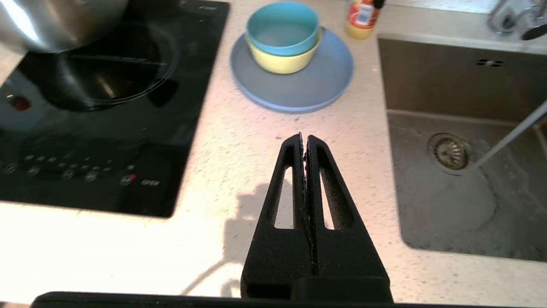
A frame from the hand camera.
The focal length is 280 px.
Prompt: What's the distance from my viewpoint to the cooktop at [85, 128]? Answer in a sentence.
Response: Its depth is about 39.4 cm.

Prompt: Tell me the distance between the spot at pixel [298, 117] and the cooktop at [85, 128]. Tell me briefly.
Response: Just about 30.8 cm.

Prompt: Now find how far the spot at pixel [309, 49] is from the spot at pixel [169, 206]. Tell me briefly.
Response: ~30.1 cm

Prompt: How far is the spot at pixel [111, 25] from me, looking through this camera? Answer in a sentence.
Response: That's 48.1 cm.

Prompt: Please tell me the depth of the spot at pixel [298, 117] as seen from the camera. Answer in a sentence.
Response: It's 42.6 cm away.

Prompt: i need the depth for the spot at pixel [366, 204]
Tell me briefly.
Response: Close to 36.8 cm.

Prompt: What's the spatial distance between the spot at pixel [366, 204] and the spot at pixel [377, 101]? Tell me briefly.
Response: About 18.1 cm.

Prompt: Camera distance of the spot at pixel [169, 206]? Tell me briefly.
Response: 34.9 cm.

